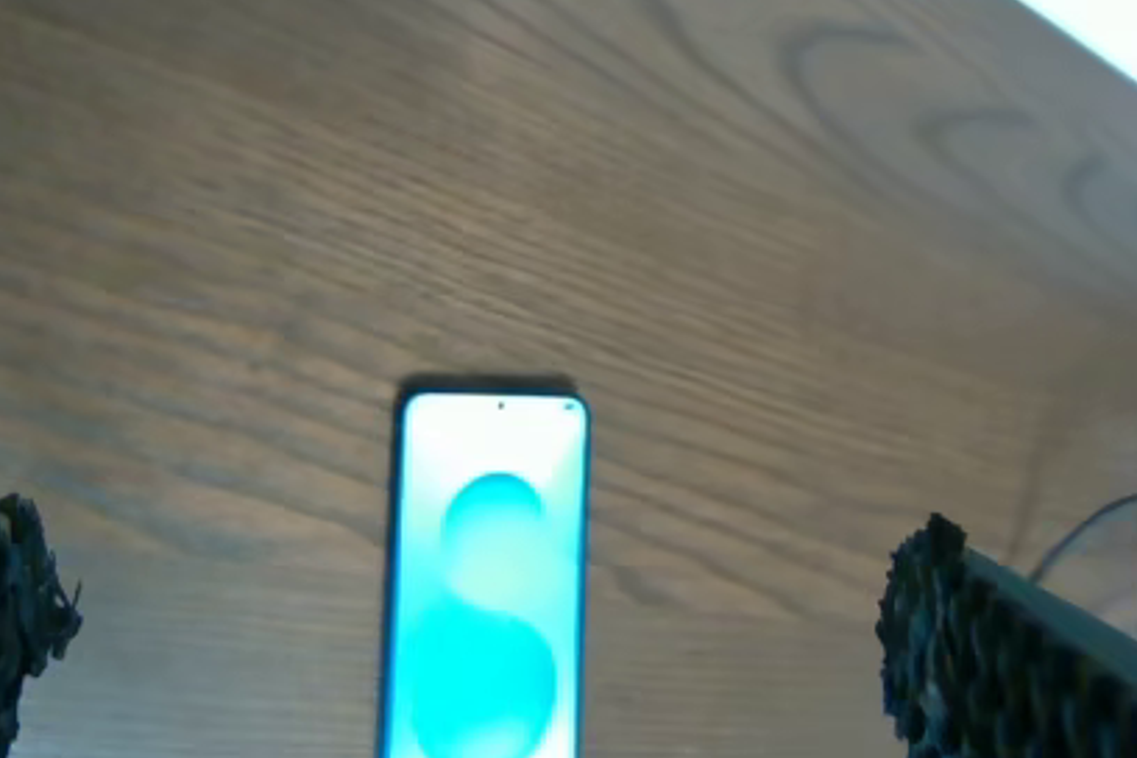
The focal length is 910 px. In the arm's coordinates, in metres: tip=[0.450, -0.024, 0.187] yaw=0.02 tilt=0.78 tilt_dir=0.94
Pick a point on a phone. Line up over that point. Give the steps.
Phone: pixel (483, 611)
Spot straight below the gripper: (123, 459)
Offset right in the picture ~ 0.116 m
Offset up in the picture ~ -0.052 m
Picture right, in the arm's axes = (cos(yaw), sin(yaw)) = (cos(0.02), sin(0.02)) = (1.000, 0.020)
Picture up, in the arm's axes = (-sin(yaw), cos(yaw)) = (-0.020, 1.000)
Move = offset right * picture right + offset up * picture up = 0.116 * (1.000, 0.020) + (-0.052) * (-0.020, 1.000) = (0.117, -0.050) m
New position = tip + move = (0.450, -0.024) + (0.117, -0.050) = (0.567, -0.074) m
Length of the move = sqrt(0.117**2 + (-0.050)**2) = 0.127 m
Lined up before moving (within 0.02 m)? 0.127 >= 0.02, so no
